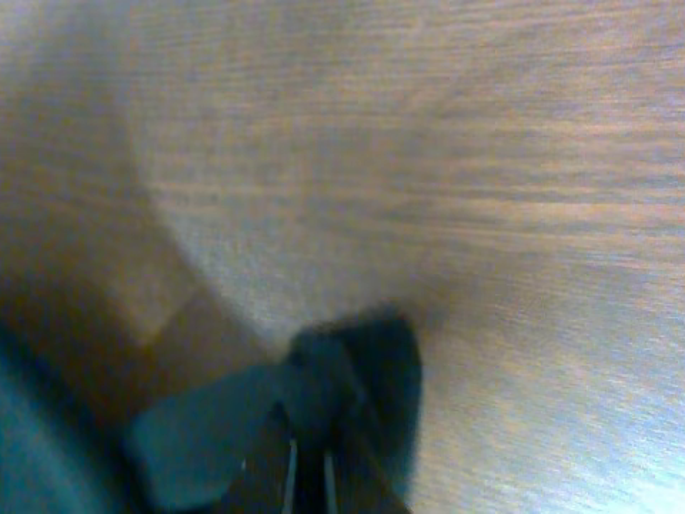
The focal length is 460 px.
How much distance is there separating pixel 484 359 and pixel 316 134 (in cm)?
8.3

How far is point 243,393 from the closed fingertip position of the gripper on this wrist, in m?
0.061

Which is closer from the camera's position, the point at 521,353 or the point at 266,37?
the point at 521,353

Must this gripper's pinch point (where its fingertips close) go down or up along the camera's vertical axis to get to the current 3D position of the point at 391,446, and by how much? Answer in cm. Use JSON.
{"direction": "down", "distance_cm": 1.9}

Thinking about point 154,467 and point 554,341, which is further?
point 154,467

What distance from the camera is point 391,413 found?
0.438 feet

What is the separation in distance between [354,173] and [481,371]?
0.067 metres

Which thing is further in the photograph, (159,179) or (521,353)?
(159,179)

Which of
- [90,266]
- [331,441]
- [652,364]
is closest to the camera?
[331,441]

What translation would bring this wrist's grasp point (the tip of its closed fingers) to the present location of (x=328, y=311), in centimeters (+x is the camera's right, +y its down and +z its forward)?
(0.3, -1.8, 4.7)

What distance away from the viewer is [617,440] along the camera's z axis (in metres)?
0.116

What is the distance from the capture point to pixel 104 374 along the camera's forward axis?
0.171 m

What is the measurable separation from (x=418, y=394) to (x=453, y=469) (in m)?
0.021

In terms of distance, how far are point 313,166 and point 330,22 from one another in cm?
4.7

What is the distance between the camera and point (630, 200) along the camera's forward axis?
0.118 meters

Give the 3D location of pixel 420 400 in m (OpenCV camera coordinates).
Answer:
(0.021, 0.040, 0.132)

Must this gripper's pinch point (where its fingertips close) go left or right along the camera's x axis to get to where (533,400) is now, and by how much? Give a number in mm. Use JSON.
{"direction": "right", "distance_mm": 56}

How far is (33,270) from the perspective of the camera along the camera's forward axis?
0.187 meters

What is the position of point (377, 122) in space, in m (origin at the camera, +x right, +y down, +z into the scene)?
(0.010, -0.041, 0.140)

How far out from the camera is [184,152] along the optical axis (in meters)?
0.163

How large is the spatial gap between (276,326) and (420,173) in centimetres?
6.5

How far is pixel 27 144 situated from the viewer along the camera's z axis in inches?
7.57

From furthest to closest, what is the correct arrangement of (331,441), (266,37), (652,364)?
(266,37), (652,364), (331,441)

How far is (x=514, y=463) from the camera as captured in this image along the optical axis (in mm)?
123

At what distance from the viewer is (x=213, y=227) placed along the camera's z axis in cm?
15.8

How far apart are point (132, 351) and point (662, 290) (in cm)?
16.5

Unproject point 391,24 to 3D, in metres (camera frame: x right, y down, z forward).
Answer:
(0.015, -0.070, 0.140)
